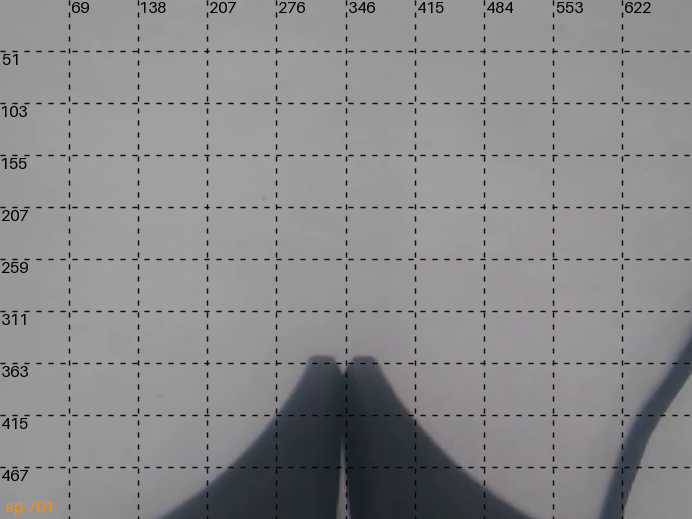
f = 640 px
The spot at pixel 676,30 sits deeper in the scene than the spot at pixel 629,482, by 13.0 centimeters.
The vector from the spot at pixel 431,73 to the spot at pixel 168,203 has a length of 15.7 centimeters.
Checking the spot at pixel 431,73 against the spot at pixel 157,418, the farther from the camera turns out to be the spot at pixel 431,73.
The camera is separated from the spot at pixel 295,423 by 9.0 centimeters.
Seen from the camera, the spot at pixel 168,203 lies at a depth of 28.8 centimeters.
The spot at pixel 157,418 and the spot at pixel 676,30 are 36.2 centimeters apart.
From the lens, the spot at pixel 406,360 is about 26.8 centimeters away.
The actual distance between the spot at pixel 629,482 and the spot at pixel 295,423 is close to 21.2 centimeters.
